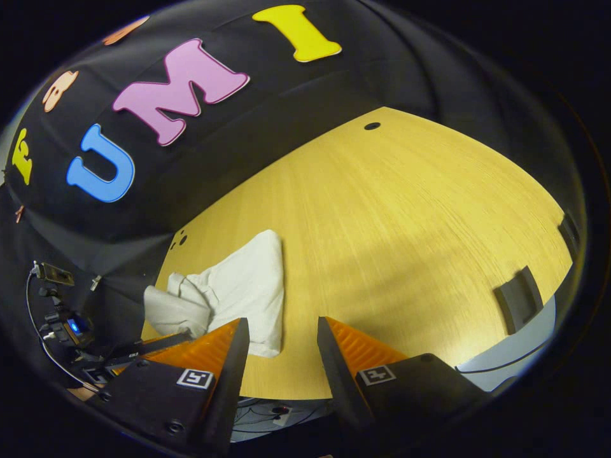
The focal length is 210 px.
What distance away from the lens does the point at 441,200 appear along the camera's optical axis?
0.259 m

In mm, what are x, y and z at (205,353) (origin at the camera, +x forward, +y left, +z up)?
(86, 54, -81)

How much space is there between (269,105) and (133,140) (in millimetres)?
448

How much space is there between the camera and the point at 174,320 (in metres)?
0.287

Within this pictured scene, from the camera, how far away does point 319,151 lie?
1.900 ft

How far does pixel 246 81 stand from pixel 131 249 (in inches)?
38.19

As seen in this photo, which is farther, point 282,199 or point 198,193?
point 198,193

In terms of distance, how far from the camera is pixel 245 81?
405 mm

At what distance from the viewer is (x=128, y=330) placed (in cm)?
58.2

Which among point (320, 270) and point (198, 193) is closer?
point (320, 270)

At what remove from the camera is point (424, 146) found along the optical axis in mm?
358

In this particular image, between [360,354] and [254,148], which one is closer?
[360,354]

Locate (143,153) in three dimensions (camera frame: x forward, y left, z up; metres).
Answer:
(0.462, 0.511, 0.289)

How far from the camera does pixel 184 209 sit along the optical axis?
2.403 feet

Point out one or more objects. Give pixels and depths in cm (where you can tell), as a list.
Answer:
- dark bracket (520, 298)
- trousers (240, 292): 33.4 cm
- table (412, 242): 25.0 cm

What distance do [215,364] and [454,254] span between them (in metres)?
0.268

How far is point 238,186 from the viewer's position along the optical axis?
739mm

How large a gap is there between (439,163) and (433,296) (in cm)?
27.5
